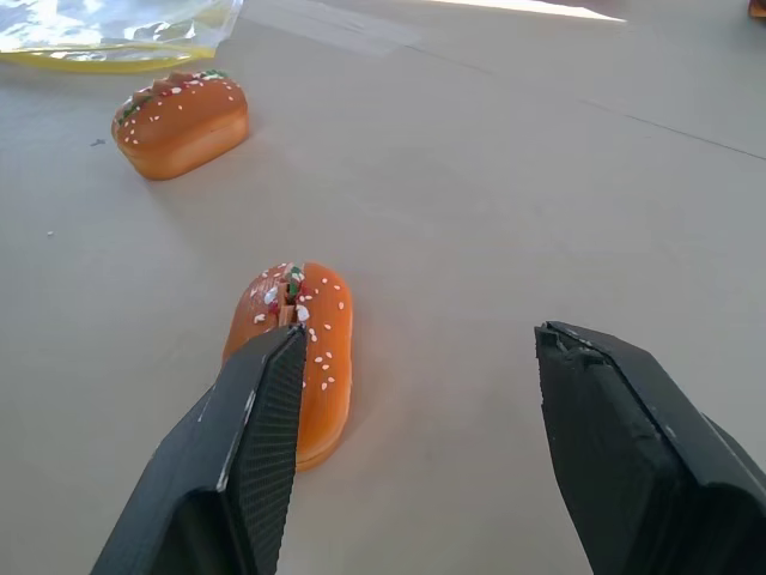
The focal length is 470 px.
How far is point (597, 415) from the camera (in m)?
0.070
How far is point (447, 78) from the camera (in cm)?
34.2
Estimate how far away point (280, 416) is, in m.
0.079
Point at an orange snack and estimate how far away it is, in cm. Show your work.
Position in the image: (176, 125)
Edges: (122, 151), (241, 90)
Size in pixels = √((241 − 122)² + (151 − 90)²) = 134 px
Physical size ≈ 7.5 cm
Depth = focal length × physical size ÷ size in pixels = 470 × 7.5 ÷ 134 = 26.3 cm
